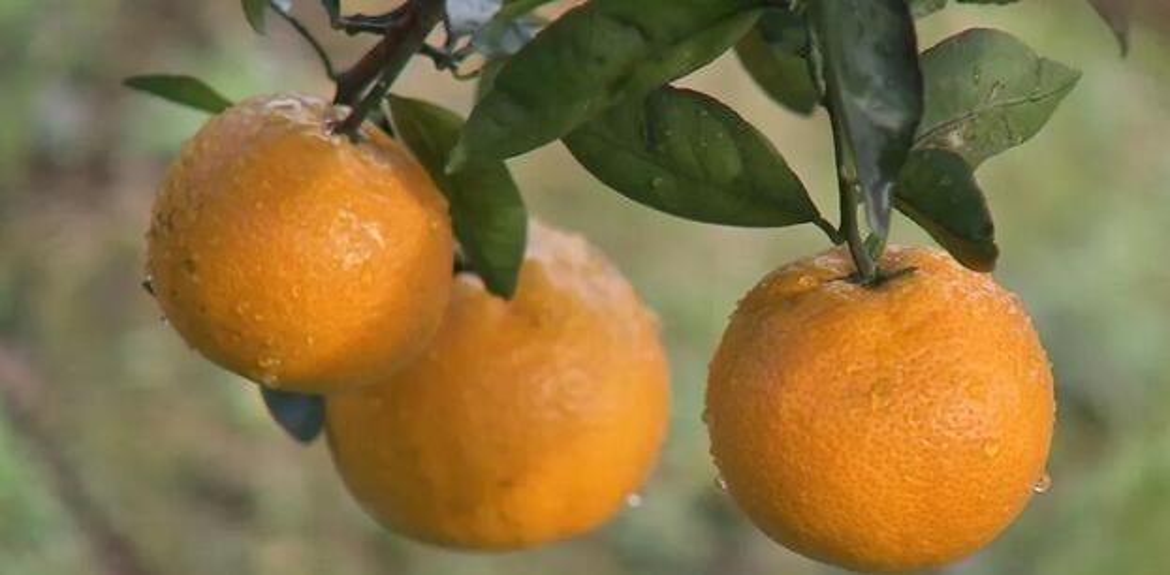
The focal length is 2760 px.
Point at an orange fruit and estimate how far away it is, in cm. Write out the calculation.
Location: (514, 410)
Opposite edges: (371, 512), (649, 316)
Size in the image = sqrt((649 - 371)^2 + (512 - 316)^2) = 340 px
True size ≈ 7.8 cm
Depth = focal length * true size / size in the image = 2760 * 7.8 / 340 = 63.3 cm
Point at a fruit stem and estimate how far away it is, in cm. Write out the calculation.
Location: (854, 232)
Opposite edges: (839, 173), (868, 282)
Size in the image = sqrt((868 - 839)^2 + (282 - 173)^2) = 113 px
True size ≈ 2.2 cm
Depth = focal length * true size / size in the image = 2760 * 2.2 / 113 = 53.7 cm
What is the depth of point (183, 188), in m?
0.556
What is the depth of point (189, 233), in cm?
54.8
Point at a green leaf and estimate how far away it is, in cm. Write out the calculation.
Location: (693, 162)
Opposite edges: (578, 128), (815, 207)
Size in the image = sqrt((815 - 578)^2 + (207 - 128)^2) = 250 px
True size ≈ 4.8 cm
Depth = focal length * true size / size in the image = 2760 * 4.8 / 250 = 53.0 cm
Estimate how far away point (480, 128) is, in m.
0.505
